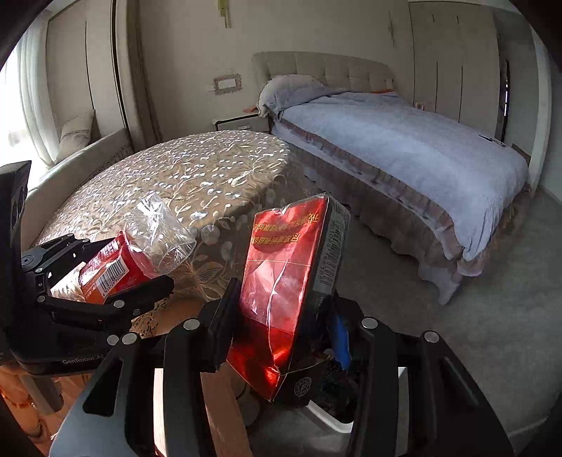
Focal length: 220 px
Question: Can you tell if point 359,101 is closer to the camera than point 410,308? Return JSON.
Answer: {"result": false}

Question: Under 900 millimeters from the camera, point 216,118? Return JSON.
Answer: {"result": false}

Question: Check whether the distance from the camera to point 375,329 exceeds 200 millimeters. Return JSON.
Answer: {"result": false}

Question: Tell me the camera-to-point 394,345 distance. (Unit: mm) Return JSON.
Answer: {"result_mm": 60}

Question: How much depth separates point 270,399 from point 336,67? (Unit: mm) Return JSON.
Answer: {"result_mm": 1745}

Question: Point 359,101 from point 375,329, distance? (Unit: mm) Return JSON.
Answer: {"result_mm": 2068}

